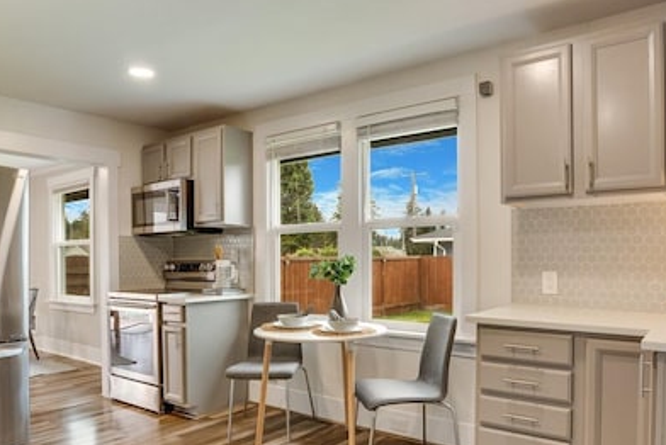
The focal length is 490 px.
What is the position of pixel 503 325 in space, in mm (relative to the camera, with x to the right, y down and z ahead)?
(805, 487, 2232)

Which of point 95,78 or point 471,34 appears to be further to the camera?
point 95,78

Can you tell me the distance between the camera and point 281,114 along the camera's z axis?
4189 mm

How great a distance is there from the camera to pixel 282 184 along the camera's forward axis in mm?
4262

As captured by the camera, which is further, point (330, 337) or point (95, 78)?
point (95, 78)

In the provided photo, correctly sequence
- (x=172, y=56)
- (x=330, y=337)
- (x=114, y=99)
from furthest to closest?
(x=114, y=99) > (x=172, y=56) > (x=330, y=337)

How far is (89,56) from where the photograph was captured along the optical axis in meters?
3.29

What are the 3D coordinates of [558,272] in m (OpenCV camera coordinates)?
(1.26, 0.29, 2.67)

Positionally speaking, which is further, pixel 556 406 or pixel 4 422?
pixel 4 422

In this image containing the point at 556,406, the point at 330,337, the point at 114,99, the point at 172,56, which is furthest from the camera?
the point at 114,99

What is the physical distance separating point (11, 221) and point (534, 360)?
10.5 feet

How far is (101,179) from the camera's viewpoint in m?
4.67

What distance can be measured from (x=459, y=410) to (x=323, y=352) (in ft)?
3.77

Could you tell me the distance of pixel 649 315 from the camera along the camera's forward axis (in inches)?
89.6

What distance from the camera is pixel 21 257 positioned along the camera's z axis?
3280 millimetres

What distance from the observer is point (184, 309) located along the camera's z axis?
12.3ft

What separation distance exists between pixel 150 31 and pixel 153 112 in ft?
5.57

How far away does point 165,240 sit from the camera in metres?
5.03

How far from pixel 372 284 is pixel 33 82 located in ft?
9.23

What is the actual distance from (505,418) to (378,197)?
1.82 meters

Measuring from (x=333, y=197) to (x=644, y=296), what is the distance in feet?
7.34

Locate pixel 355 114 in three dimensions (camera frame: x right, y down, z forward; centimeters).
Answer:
(18, -77, 366)

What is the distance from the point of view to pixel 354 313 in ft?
11.9
